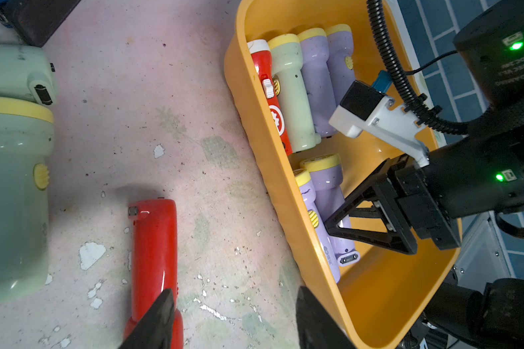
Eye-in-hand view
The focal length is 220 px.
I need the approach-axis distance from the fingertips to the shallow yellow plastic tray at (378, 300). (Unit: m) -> 0.107 m
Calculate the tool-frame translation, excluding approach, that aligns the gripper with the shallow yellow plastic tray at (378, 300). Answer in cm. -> 17.2 cm right, 16.9 cm down
